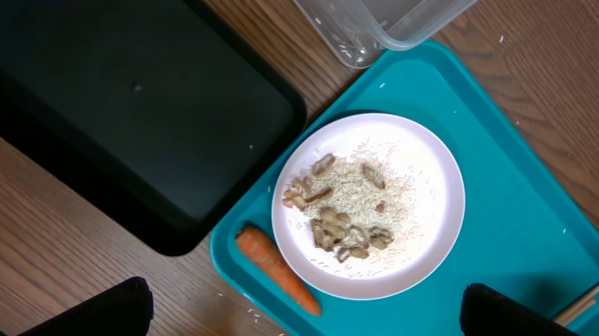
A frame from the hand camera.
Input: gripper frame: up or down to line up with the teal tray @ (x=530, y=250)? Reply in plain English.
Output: To aim directly at the teal tray @ (x=530, y=250), the end effector must shift, in its own frame, down.
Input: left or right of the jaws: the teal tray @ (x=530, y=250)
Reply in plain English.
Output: In the photo, the teal tray @ (x=530, y=250) is found to the right of the gripper.
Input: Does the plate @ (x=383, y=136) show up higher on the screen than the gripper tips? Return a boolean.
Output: True.
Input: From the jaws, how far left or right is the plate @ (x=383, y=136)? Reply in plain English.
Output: Lining my fingers up with the plate @ (x=383, y=136) takes a sideways move of 7.2 centimetres right.
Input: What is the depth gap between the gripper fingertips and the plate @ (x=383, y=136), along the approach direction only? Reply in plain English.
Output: Along where the gripper points, the separation between its tips and the plate @ (x=383, y=136) is 22.5 centimetres.
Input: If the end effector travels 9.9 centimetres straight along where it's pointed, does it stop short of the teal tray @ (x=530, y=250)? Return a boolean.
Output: True
